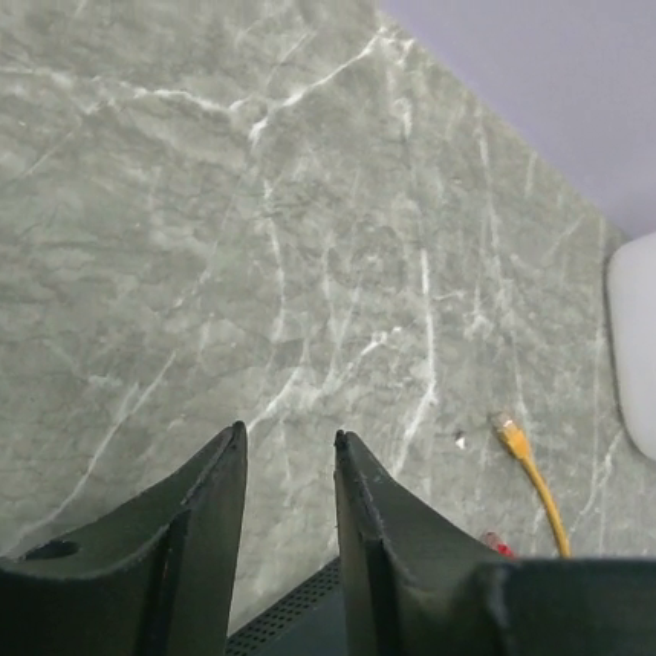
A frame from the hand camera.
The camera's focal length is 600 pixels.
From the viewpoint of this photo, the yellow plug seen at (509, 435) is 408 millimetres away.
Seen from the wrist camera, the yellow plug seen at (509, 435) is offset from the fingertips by 138 millimetres to the right.
